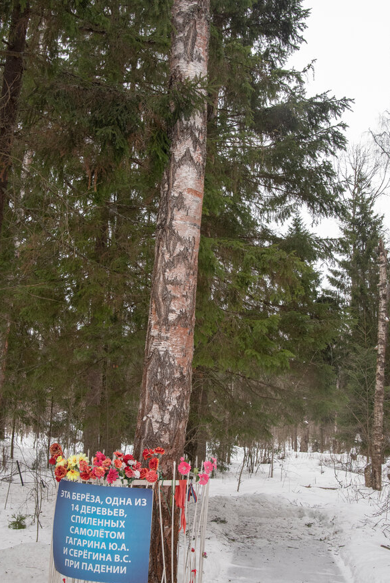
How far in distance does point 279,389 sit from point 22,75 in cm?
769

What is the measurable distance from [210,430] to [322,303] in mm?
3642

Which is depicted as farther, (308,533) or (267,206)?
(267,206)

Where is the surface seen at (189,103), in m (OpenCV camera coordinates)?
(-0.06, -1.92, 5.02)

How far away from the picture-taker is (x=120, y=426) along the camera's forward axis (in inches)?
362

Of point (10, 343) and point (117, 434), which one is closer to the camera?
point (117, 434)

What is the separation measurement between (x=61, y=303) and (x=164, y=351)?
4618 mm

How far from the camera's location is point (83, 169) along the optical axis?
7.40 meters

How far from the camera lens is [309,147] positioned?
10335 mm

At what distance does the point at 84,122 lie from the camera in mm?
5158

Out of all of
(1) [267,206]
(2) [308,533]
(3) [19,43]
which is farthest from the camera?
(1) [267,206]

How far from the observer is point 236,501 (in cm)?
1136

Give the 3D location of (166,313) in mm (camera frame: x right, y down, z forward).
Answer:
(-284, 215, 4769)

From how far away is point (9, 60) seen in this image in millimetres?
6488

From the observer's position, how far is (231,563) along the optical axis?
694 centimetres

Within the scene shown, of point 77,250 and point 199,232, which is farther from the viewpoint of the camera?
point 77,250

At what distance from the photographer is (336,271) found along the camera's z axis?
21782mm

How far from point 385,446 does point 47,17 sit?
1303cm

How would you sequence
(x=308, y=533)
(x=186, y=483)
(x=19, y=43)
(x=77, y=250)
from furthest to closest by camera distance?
(x=308, y=533) > (x=77, y=250) > (x=19, y=43) > (x=186, y=483)

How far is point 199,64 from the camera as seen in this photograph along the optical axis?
5.42m

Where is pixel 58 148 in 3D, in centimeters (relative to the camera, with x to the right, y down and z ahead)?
(-162, -169, 578)

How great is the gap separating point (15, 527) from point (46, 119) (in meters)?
6.28

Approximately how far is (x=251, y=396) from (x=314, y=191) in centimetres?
470
